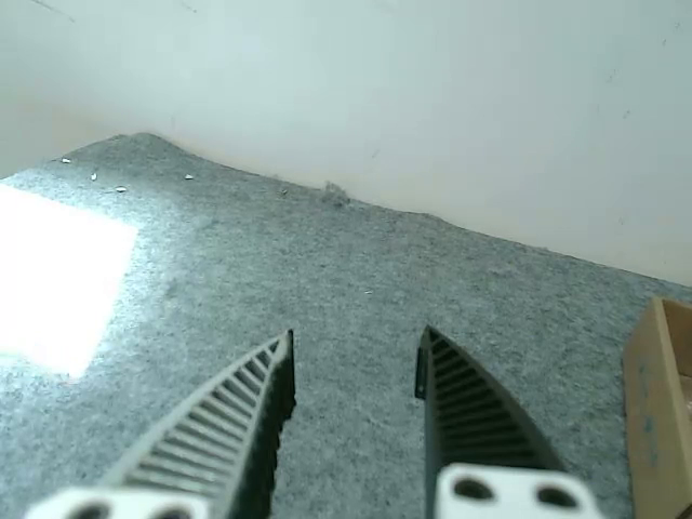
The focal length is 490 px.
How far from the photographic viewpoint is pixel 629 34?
1.302 ft

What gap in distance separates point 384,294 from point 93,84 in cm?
42.6

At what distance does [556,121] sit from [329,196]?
23.3 centimetres

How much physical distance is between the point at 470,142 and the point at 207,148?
0.306 m

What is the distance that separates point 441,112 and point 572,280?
209 millimetres

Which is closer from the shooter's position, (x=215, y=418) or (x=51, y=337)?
(x=215, y=418)

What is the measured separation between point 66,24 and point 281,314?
0.410 m

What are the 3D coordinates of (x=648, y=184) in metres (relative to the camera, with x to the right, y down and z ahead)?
(0.295, -0.071, 0.470)

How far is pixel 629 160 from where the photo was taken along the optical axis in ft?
1.514

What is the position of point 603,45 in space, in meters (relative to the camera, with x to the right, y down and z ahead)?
(0.219, -0.176, 0.408)

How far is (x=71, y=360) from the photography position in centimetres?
33.2

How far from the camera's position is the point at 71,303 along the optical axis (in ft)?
1.212

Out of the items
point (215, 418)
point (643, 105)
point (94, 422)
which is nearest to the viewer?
point (215, 418)

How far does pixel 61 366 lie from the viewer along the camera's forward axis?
0.327 m

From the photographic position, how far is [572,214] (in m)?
0.513

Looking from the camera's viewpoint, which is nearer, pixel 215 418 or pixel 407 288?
pixel 215 418

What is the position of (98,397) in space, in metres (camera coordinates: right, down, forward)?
(-0.152, 0.088, 0.314)

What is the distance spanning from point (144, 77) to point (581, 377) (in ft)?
1.730

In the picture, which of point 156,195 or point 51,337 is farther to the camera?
point 156,195

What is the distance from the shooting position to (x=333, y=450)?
1.017ft

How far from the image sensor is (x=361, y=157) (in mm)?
539

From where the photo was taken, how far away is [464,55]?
0.445 meters

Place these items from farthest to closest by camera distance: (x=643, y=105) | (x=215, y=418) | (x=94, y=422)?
(x=643, y=105)
(x=94, y=422)
(x=215, y=418)
